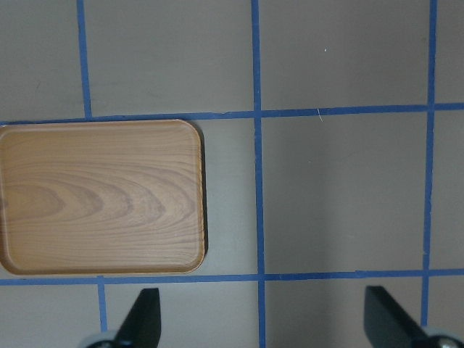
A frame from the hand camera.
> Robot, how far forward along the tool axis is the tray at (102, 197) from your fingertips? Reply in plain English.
0.336 metres.
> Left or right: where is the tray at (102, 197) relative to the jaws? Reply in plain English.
I'm going with left.
